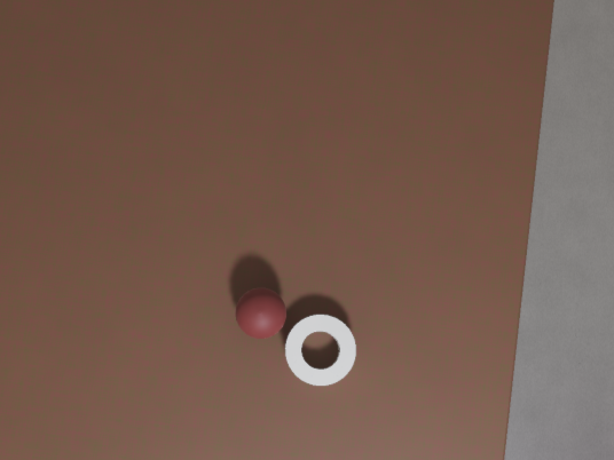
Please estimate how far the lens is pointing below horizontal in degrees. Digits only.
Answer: 82
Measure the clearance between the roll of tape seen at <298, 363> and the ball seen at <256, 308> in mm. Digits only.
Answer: 8
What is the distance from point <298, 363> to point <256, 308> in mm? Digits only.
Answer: 60
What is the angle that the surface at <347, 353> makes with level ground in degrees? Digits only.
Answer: 0
